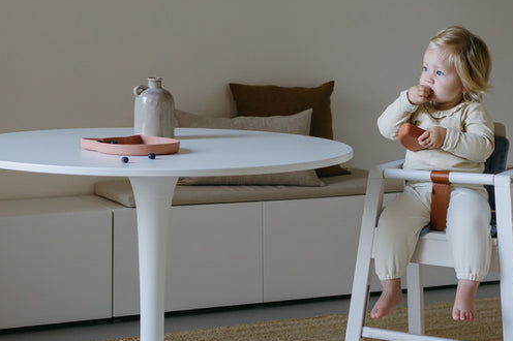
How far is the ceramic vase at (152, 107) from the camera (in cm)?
242.4
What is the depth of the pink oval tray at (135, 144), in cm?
220.1
